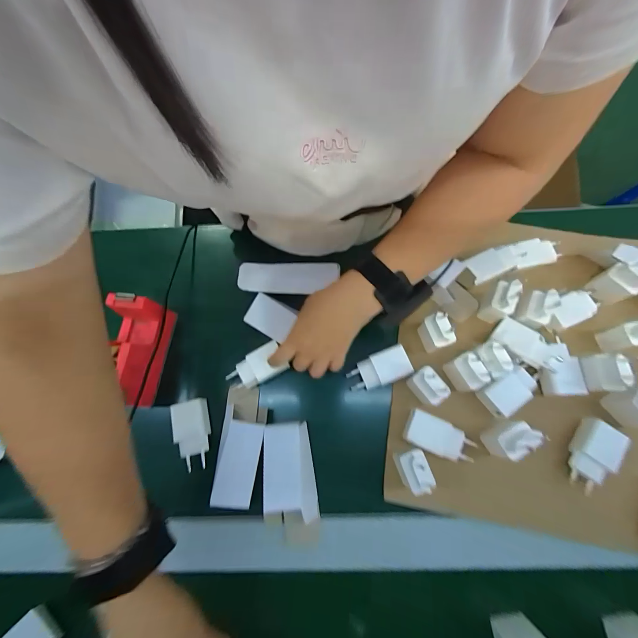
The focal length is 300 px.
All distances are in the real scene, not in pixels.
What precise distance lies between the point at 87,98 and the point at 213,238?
343mm

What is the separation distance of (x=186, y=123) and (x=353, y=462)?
2.556 ft

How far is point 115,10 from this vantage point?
118 millimetres

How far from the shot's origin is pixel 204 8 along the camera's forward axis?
12.7cm

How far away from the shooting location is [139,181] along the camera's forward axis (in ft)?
0.694

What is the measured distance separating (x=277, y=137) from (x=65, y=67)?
0.315 ft

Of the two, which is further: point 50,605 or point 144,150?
point 50,605

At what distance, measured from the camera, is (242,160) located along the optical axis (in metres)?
0.179

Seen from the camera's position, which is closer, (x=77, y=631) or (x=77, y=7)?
(x=77, y=7)

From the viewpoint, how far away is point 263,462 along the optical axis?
0.349m

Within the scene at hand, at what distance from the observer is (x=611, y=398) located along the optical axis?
354mm

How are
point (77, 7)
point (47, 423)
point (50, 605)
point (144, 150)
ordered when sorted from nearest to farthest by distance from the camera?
point (77, 7), point (144, 150), point (47, 423), point (50, 605)

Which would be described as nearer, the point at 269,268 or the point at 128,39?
the point at 128,39

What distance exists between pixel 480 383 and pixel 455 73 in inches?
11.44

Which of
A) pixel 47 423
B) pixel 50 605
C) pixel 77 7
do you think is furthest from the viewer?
pixel 50 605

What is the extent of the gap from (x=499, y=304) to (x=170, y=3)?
386 millimetres

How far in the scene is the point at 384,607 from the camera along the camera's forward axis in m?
0.655

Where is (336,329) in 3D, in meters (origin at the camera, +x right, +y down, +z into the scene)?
(0.019, 0.011, 0.327)

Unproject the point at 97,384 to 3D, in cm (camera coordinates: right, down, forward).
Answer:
(-17.3, 5.1, 23.8)

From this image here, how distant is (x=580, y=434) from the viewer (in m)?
0.354

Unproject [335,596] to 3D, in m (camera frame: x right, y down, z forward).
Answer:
(0.038, 0.631, 0.691)

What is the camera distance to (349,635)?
0.643 m

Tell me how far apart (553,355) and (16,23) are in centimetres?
49.8
